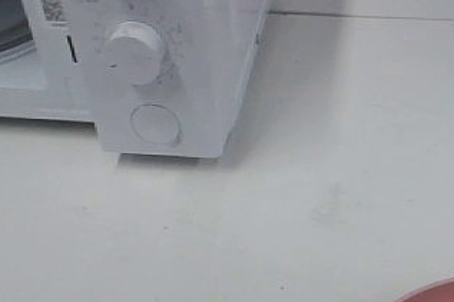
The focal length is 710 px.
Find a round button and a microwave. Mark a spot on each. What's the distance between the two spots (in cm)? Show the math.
Round button: pixel (155, 123), depth ≈ 51.5 cm
Microwave: pixel (129, 36), depth ≈ 44.8 cm
Offset across the image ≈ 4.2 cm
Depth offset = 51.5 - 44.8 = 6.7 cm
Straight-line distance = √(offset across the image² + depth offset²) = √(4.2² + 6.7²) = 7.9 cm
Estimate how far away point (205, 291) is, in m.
0.46
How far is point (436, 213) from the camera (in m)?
0.51
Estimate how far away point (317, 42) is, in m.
0.66
